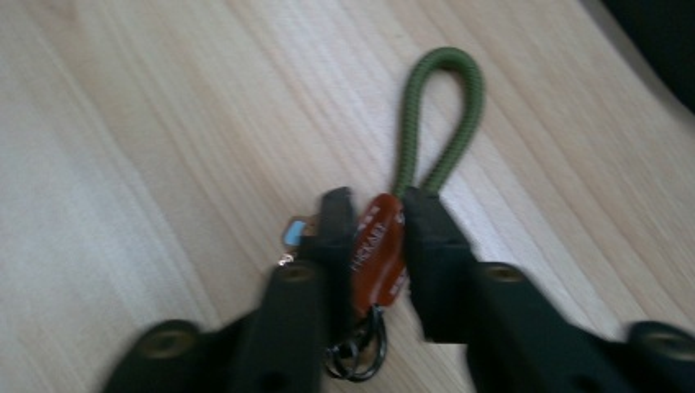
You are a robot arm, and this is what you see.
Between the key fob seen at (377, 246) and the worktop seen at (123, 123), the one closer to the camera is the key fob.
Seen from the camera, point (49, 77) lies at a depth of 0.14 m.
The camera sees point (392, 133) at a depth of 0.14 m.
